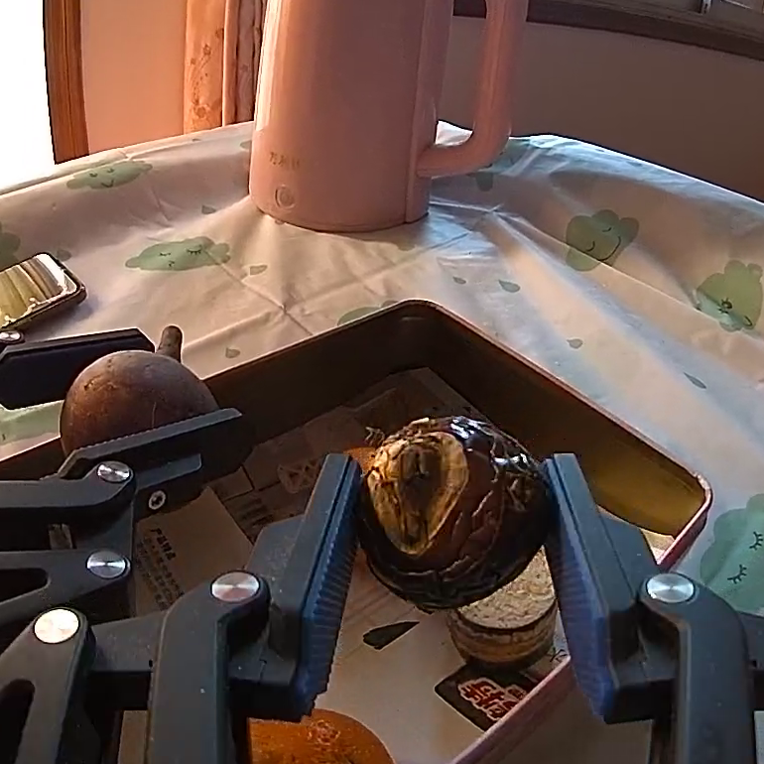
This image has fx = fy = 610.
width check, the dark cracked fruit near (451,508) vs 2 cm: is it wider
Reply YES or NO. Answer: YES.
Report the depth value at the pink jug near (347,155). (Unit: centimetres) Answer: 39.1 cm or so.
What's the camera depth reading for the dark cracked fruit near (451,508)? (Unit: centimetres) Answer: Somewhere near 9.8 cm.
